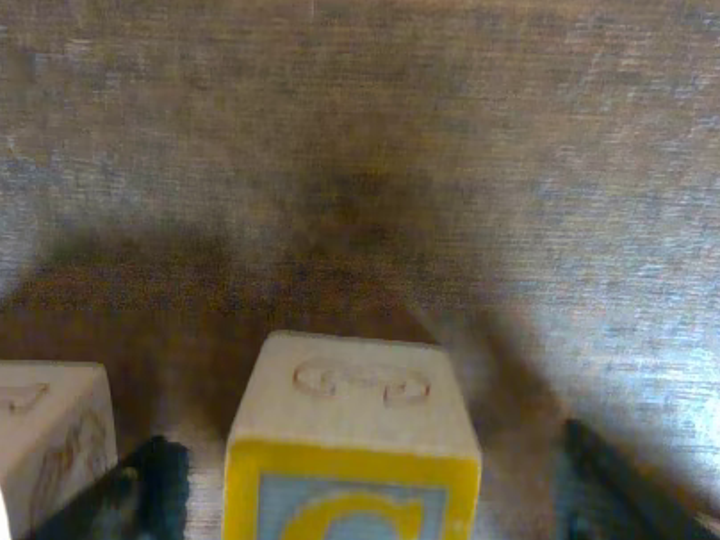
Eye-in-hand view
depth of the surface at (469,104):
8.4 centimetres
the surface at (425,82) depth from viewpoint:
8.4 centimetres
the surface at (660,246) observed depth:
9.0 centimetres
the surface at (266,328) distance from viewpoint:
9.5 centimetres
